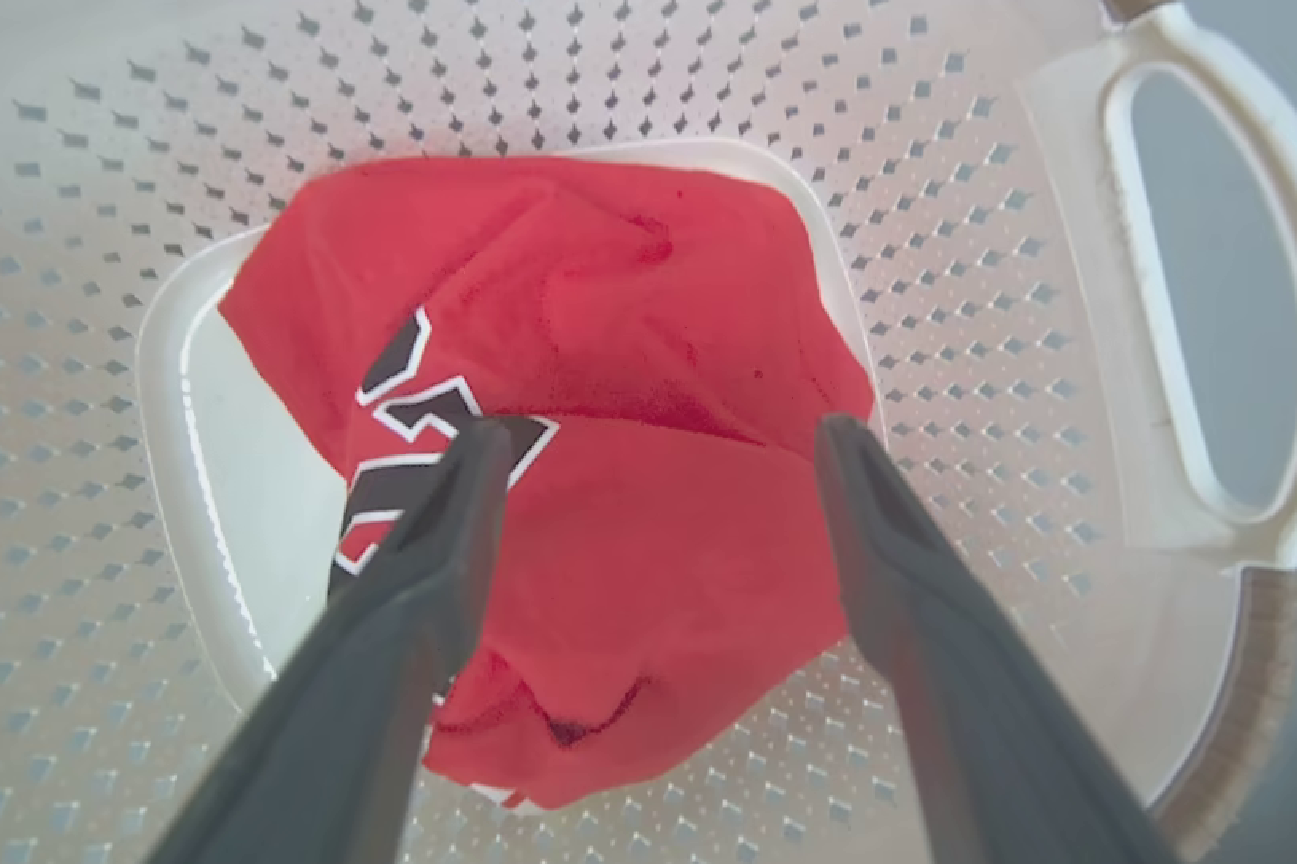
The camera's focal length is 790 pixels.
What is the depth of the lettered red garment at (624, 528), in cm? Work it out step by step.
Actual span: about 18.7 cm
Edge pixels: (465, 159), (714, 736)
Span in pixels = sqrt((714 - 465)^2 + (736 - 159)^2) = 628 px
Distance from the camera = focal length * actual span / span in pixels = 790 * 18.7 / 628 = 23.5 cm
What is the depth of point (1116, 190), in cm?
17.6
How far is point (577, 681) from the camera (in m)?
0.192
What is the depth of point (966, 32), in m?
0.188
